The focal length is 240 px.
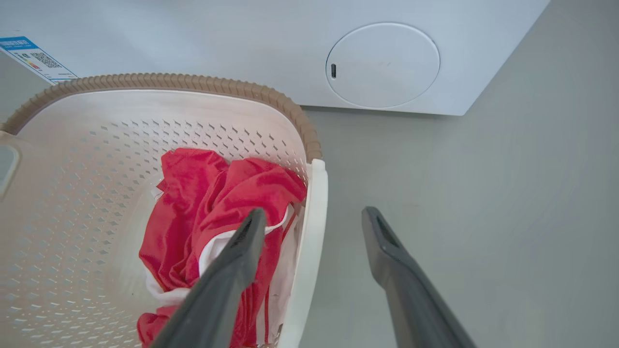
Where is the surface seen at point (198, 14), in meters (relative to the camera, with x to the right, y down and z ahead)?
(-0.100, -0.161, 0.208)

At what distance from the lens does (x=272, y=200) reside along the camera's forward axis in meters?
0.18

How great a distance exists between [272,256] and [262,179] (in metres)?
0.06

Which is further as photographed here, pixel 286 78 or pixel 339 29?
pixel 286 78

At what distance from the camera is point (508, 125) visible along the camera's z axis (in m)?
0.28

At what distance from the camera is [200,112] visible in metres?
0.21

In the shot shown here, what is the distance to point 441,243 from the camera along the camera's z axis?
9.80 inches

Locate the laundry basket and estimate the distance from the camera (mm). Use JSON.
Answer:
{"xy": [169, 81], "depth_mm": 187}

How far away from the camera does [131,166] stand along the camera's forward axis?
0.945 feet

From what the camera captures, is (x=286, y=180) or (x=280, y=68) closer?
(x=286, y=180)

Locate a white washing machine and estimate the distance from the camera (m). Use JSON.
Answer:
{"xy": [193, 33], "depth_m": 0.228}

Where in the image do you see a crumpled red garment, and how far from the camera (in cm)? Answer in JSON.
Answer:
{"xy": [203, 203], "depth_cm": 23.6}

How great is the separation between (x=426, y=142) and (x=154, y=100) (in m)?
0.29

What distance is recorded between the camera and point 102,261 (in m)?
0.28

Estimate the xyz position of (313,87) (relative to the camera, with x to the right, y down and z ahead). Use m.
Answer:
(0.004, -0.121, 0.270)

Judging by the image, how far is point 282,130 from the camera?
18.6cm

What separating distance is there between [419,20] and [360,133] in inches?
5.56

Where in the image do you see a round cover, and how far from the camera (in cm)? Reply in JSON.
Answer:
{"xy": [382, 65], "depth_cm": 22.7}

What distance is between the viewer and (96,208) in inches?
10.73

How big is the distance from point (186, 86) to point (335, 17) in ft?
0.44
